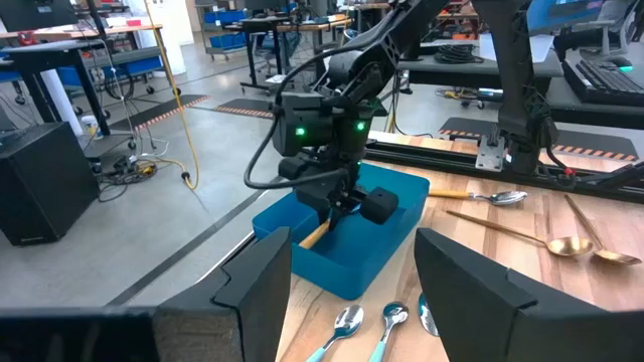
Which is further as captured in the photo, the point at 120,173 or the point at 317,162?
the point at 120,173

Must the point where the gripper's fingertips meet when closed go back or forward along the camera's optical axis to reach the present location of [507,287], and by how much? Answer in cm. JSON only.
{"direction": "back", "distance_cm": 4.4}

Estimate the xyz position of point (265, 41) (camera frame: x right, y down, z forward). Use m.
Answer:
(-0.893, -2.128, 4.852)

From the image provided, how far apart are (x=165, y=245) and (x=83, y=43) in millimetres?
1967

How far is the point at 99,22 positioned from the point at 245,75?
282.6cm

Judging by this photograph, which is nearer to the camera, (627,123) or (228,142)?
(627,123)

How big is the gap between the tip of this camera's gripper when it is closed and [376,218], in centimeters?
34.4

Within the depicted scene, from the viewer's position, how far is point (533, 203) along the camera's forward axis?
587 mm

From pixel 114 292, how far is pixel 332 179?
167.0 centimetres

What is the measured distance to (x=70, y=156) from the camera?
2.17 metres

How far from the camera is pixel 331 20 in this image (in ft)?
15.17

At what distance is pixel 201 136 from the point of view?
11.087ft

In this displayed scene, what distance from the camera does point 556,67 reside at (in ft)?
2.93

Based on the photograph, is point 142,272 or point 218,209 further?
point 218,209

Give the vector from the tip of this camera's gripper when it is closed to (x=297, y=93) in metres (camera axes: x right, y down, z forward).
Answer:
(-0.044, -0.130, 0.286)

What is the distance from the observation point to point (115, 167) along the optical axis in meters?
2.77

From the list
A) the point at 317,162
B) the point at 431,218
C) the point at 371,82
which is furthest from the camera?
the point at 431,218

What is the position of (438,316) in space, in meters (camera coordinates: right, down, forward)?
(0.031, 0.036, 0.088)

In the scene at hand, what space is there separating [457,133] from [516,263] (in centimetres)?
270.2

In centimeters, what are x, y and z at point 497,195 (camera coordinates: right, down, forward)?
(31.9, 2.1, 60.0)

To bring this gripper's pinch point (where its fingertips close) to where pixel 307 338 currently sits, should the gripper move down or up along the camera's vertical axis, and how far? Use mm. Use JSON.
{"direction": "down", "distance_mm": 162}

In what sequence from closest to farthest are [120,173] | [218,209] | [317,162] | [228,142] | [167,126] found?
[317,162], [218,209], [120,173], [228,142], [167,126]

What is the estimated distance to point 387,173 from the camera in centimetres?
59.0

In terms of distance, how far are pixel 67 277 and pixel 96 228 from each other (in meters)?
0.44

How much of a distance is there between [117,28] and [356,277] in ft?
14.82

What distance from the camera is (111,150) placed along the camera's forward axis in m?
2.99

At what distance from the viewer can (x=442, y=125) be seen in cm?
318.5
